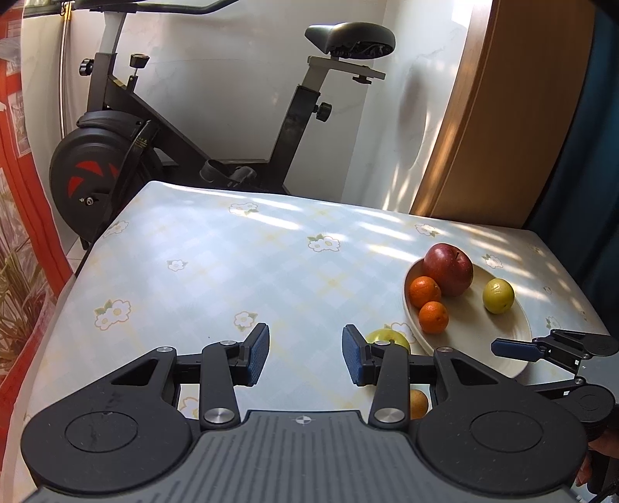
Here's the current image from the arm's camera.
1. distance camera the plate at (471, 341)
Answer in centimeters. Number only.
29.5
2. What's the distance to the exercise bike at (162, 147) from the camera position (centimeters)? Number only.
69.5
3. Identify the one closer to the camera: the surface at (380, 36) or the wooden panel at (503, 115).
wooden panel at (503, 115)
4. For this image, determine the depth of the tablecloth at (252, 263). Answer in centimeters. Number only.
34.4
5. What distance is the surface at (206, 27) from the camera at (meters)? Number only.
0.685
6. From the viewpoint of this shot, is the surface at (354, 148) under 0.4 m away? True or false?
False
